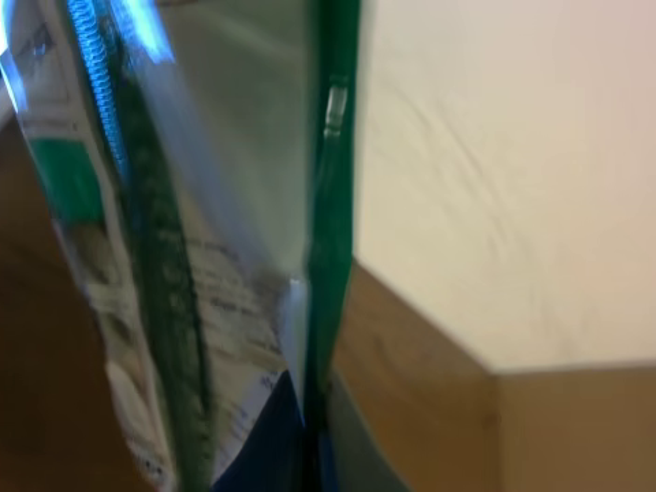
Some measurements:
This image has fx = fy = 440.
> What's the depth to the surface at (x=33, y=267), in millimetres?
216 mm, roughly.
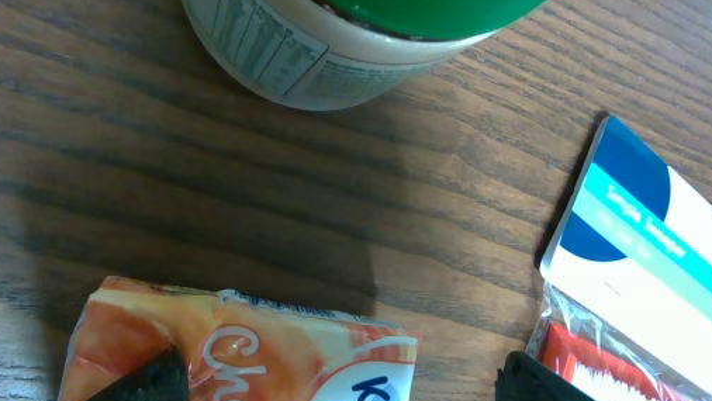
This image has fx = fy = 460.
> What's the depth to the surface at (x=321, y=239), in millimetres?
129 mm, roughly.
